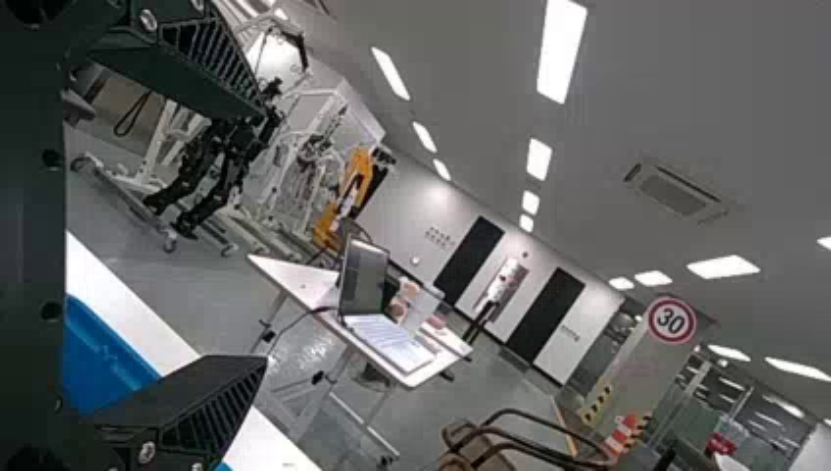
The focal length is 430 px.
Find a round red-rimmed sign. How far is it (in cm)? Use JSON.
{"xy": [671, 318], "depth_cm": 430.8}
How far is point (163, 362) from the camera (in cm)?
42.9
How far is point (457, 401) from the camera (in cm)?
393.2
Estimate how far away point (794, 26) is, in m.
1.929
